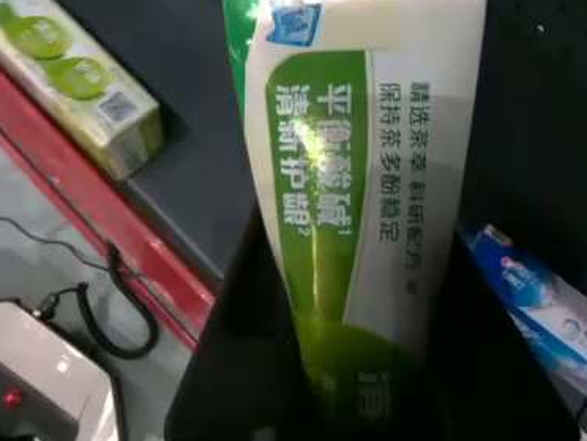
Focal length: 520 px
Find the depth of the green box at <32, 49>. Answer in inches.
~10.8 in

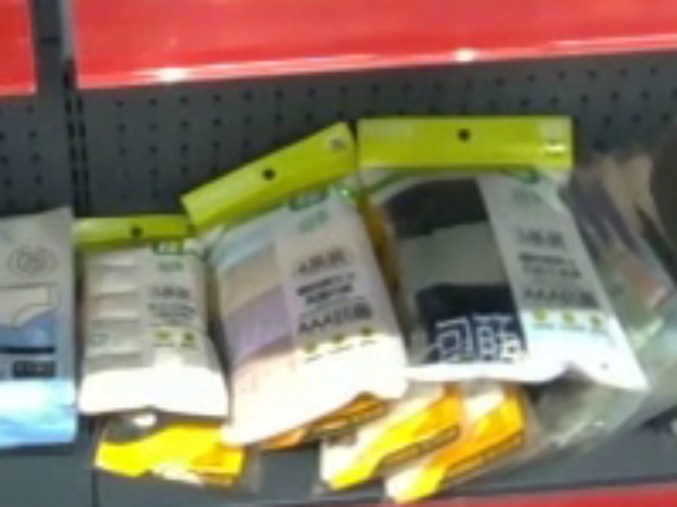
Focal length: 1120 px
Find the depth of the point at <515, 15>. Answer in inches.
~17.9 in

